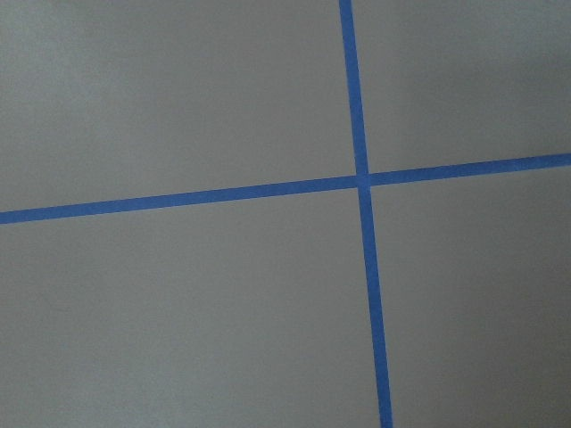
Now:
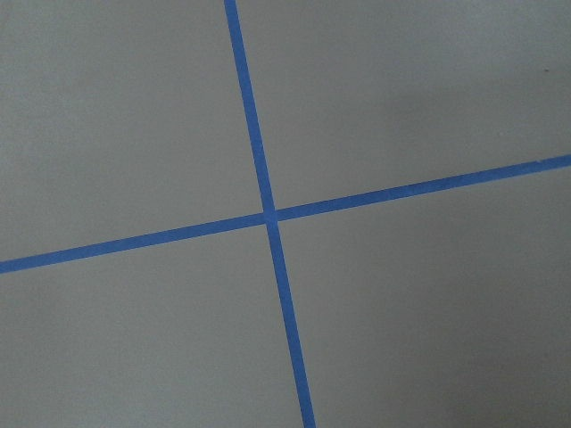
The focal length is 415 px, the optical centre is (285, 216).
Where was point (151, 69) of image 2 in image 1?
[248, 12]
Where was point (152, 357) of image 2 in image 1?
[226, 316]
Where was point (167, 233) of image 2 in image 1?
[251, 188]
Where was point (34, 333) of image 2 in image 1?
[106, 280]
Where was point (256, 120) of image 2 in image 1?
[356, 75]
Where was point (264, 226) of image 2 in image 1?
[355, 189]
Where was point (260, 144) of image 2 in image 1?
[359, 102]
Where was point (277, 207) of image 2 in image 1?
[370, 171]
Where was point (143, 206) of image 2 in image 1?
[228, 158]
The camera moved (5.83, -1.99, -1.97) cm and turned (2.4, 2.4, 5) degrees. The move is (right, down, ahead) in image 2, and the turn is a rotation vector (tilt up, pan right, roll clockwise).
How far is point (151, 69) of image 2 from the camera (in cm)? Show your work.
Match in image 1: (248, 12)
Lens distortion: small
With the camera's turn undone = (248, 12) rotated by (-2.4, -2.4, -5) degrees = (215, 37)
Parallax in x = 215 - 151 = 64 px
Pixels from centre = 215 - 285 = -70 px
Depth = (focal length * move right - pixels from centre * move ahead) / parallax = (415 * 5.83 - (-70) * (-1.97)) / 64 = (2419.45 - 137.9) / 64 = 2281.55 / 64 = 35.6 cm
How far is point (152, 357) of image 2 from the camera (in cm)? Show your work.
Match in image 1: (226, 316)
Lens distortion: small
With the camera's turn undone = (226, 316) rotated by (-2.4, -2.4, -5) degrees = (217, 341)
Parallax in x = 217 - 152 = 65 px
Pixels from centre = 217 - 285 = -68 px
Depth = (focal length * move right - pixels from centre * move ahead) / parallax = (415 * 5.83 - (-68) * (-1.97)) / 65 = (2419.45 - 133.96) / 65 = 2285.49 / 65 = 35.2 cm
